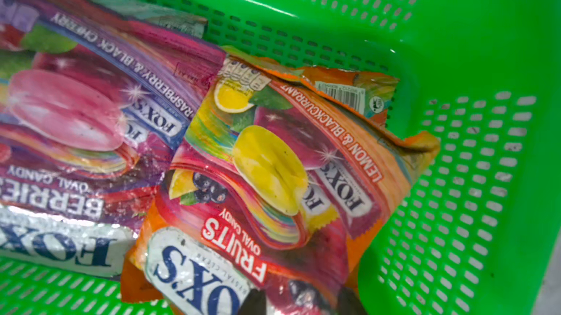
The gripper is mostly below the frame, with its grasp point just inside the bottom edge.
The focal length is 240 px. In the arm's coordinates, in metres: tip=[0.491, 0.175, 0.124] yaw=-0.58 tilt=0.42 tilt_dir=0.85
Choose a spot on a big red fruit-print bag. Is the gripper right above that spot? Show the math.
Big red fruit-print bag: pixel (289, 181)
Spot straight below the gripper: (303, 291)
Offset right in the picture ≈ -0.006 m
Offset up in the picture ≈ 0.040 m
Picture right, in the arm's axes = (cos(yaw), sin(yaw)) = (cos(-0.58), sin(-0.58)) = (0.836, -0.548)
Picture up, in the arm's axes = (-sin(yaw), cos(yaw)) = (0.548, 0.836)
Move = offset right × picture right + offset up × picture up = -0.006 × (0.836, -0.548) + 0.040 × (0.548, 0.836) = (0.017, 0.037) m
New position = tip + move = (0.491, 0.175) + (0.017, 0.037) = (0.508, 0.212) m
Length of the move = √(0.017² + 0.037²) = 0.041 m
Lined up (within 0.02 m)? 0.041 ≥ 0.02, so no
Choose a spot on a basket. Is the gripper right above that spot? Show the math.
Basket: pixel (489, 25)
Spot straight below the gripper: (303, 291)
Offset right in the picture ≈ 0.100 m
Offset up in the picture ≈ 0.118 m
Picture right, in the arm's axes = (cos(yaw), sin(yaw)) = (cos(-0.58), sin(-0.58)) = (0.836, -0.548)
Picture up, in the arm's axes = (-sin(yaw), cos(yaw)) = (0.548, 0.836)
Move = offset right × picture right + offset up × picture up = 0.100 × (0.836, -0.548) + 0.118 × (0.548, 0.836) = (0.148, 0.044) m
New position = tip + move = (0.491, 0.175) + (0.148, 0.044) = (0.639, 0.219) m
Length of the move = √(0.148² + 0.044²) = 0.154 m
Lined up (within 0.02 m)? 0.154 ≥ 0.02, so no
